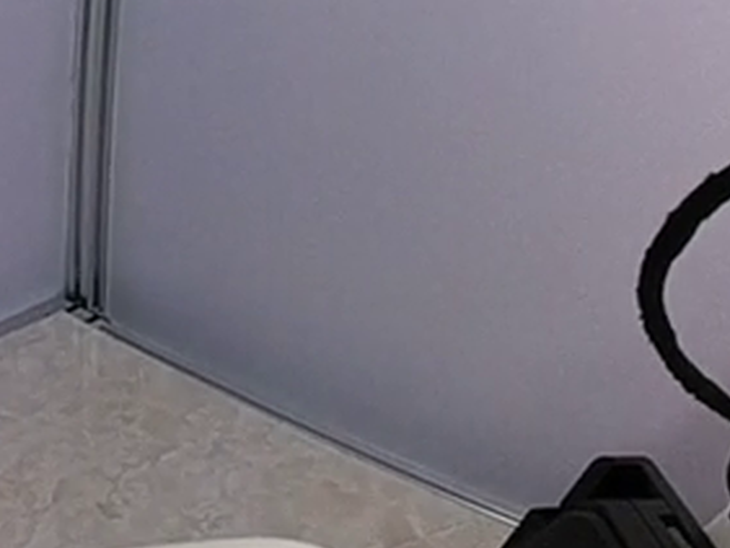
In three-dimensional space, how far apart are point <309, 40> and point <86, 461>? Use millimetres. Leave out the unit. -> 374
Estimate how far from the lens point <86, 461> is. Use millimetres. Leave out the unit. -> 661
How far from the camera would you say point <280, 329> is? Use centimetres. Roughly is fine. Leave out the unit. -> 82
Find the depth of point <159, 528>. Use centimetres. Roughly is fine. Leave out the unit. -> 61
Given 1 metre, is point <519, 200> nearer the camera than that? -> yes
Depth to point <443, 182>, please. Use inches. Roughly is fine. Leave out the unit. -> 28
